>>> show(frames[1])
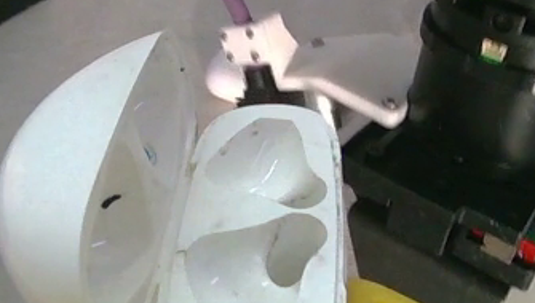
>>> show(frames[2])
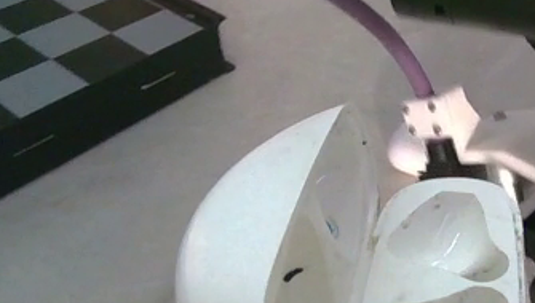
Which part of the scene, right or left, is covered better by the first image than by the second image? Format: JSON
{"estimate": "right"}
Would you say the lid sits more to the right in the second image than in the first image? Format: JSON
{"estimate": "yes"}
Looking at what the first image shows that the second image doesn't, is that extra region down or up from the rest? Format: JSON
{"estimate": "down"}
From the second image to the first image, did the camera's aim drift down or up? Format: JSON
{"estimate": "down"}
